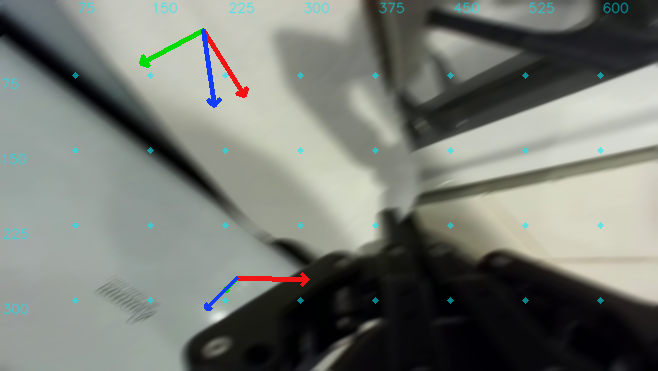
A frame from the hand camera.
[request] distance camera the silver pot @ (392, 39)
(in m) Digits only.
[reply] 0.153
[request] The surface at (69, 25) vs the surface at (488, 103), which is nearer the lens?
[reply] surface at (488, 103)
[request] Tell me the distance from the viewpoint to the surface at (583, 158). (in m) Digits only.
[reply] 0.221
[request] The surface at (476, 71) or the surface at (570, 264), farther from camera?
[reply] surface at (570, 264)
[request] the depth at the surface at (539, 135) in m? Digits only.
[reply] 0.226
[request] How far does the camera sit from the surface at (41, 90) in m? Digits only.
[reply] 0.249
